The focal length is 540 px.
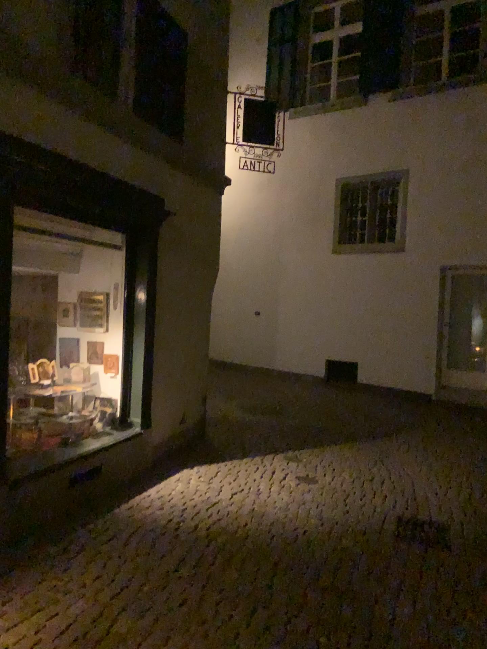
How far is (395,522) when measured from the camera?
161 inches

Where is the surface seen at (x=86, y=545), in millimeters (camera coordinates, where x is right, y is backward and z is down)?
(-969, -3357, 1413)

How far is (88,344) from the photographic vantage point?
15.9 feet

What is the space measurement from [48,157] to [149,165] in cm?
148

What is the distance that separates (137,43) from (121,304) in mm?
2218

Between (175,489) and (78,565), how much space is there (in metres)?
1.31

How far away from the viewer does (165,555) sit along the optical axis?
330 centimetres

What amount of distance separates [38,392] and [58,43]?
2.53 metres

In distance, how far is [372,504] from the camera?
4.39 m

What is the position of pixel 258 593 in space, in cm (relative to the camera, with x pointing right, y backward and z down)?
(9, -296, 151)

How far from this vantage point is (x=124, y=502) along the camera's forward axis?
4082 millimetres

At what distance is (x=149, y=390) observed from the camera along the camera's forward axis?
16.3 feet

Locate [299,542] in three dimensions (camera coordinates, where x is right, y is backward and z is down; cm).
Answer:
(38, -361, 150)

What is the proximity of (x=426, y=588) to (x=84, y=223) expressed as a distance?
3403 mm

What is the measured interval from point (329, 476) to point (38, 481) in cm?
257

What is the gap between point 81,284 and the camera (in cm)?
483

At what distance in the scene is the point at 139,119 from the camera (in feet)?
15.1

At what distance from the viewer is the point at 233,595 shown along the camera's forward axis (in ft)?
9.57
